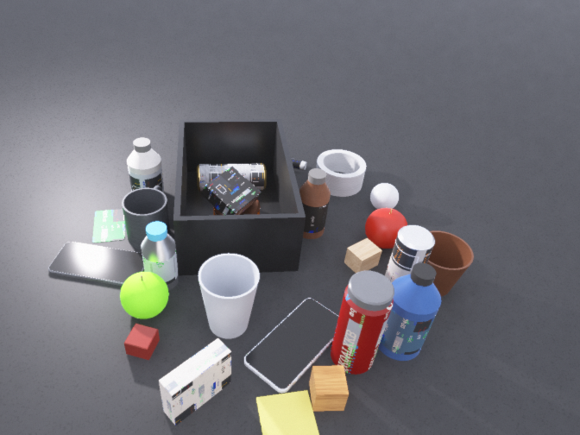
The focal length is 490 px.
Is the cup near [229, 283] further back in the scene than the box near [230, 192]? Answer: no
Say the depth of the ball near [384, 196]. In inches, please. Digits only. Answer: 37.0
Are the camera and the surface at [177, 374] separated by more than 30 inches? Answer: no
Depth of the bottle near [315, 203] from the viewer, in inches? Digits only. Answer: 33.1
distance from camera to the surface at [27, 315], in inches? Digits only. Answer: 28.1
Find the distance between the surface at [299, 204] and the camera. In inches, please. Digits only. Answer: 30.6
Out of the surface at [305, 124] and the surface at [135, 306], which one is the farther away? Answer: surface at [305, 124]
